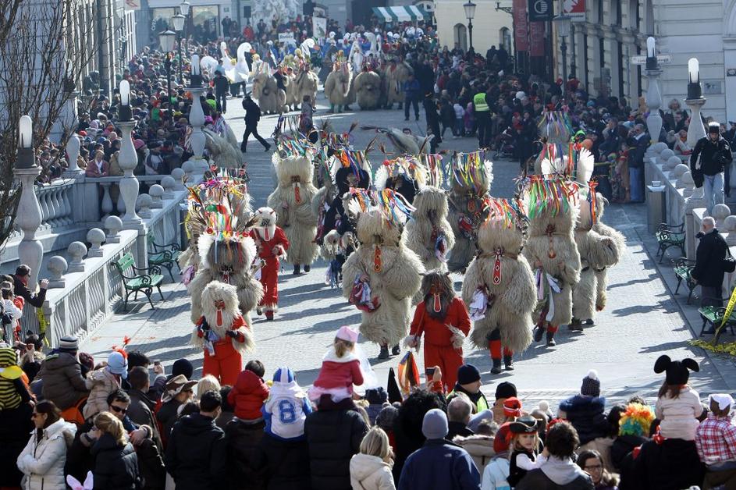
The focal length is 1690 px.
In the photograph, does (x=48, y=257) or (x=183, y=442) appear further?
(x=48, y=257)

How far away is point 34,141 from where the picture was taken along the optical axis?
2219cm

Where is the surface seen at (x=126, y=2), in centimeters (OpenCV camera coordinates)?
(-813, -817, 5697)

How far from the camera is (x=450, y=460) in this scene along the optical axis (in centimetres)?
1016

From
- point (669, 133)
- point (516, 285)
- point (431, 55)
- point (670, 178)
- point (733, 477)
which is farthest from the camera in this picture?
point (431, 55)

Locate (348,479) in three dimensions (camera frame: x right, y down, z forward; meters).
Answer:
(-0.13, 1.55, 11.16)

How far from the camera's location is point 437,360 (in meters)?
16.1

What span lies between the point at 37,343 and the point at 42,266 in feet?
40.9

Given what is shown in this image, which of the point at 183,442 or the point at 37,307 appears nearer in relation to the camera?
the point at 183,442

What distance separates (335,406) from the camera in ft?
37.2

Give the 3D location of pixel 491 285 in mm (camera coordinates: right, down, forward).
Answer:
(1252, 408, 17172)

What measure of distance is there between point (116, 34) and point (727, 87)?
25.5 metres

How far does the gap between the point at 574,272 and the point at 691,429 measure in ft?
24.7

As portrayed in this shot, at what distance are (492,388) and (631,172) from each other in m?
12.8

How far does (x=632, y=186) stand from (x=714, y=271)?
10341 mm

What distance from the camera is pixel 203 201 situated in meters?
20.1

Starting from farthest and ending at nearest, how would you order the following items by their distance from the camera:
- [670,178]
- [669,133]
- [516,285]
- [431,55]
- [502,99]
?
[431,55] > [502,99] > [669,133] > [670,178] > [516,285]

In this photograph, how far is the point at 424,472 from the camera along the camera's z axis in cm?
1018

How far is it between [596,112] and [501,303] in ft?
54.8

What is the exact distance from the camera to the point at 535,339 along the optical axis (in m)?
19.1

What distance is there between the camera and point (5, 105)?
24219mm

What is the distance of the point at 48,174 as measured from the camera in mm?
28000

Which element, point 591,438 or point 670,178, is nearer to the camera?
point 591,438
